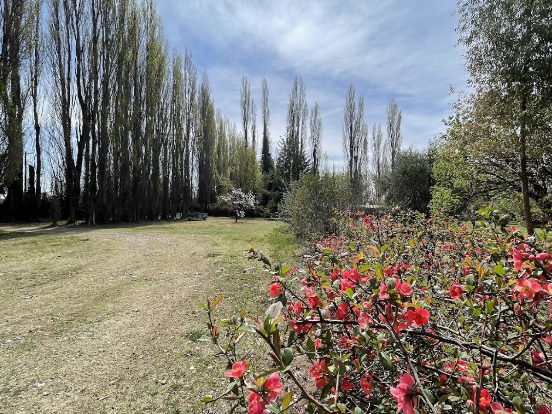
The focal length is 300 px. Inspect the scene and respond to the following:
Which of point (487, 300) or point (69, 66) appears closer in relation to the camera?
point (487, 300)

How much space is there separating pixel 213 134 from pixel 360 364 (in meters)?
26.2

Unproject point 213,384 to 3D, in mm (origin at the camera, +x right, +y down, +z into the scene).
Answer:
(-429, 1246, 2130)

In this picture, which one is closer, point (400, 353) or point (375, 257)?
point (400, 353)

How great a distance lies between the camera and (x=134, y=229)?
1270cm

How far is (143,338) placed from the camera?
2.83 m

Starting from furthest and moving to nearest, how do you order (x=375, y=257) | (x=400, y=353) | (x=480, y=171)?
(x=480, y=171), (x=375, y=257), (x=400, y=353)

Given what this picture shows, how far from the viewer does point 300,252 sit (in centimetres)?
634

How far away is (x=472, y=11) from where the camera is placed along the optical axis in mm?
6320

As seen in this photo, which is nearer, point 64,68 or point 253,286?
point 253,286

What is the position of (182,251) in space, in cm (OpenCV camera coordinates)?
(-212, 103, 708)

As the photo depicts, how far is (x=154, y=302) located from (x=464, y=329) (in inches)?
138

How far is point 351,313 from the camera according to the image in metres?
1.07

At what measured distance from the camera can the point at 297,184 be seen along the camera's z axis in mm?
9046

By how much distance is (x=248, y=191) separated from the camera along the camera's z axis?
85.4ft

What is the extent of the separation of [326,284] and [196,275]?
13.8 ft

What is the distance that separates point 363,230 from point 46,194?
18595 mm

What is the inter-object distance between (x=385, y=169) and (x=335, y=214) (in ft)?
52.3

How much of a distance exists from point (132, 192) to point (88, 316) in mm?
14951

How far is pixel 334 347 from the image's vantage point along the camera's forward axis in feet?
4.21

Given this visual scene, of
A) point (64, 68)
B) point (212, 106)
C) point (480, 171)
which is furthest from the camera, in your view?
point (212, 106)

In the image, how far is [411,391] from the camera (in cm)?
59

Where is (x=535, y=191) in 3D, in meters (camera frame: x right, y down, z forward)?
(7.13, -0.42, 7.45)
